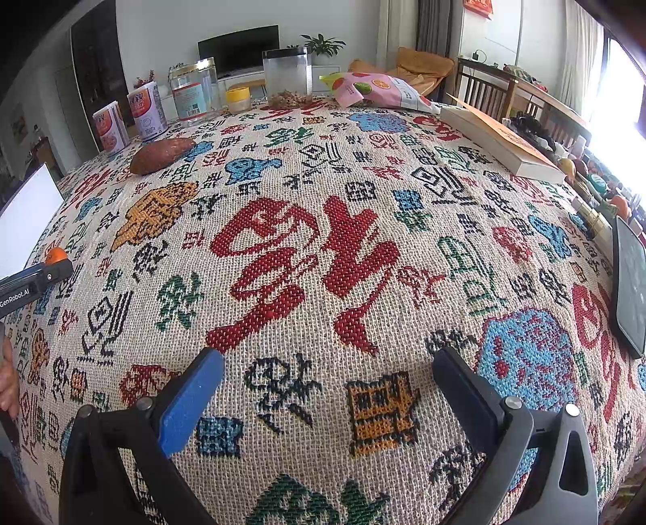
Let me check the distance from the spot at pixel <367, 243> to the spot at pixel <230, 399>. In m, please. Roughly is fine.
About 0.12m
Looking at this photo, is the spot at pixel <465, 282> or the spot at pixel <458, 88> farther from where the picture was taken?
The spot at pixel <458, 88>
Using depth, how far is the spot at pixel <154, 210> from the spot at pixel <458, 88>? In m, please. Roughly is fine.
About 2.37m
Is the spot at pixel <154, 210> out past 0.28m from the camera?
No
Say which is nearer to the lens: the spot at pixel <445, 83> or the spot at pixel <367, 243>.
The spot at pixel <367, 243>
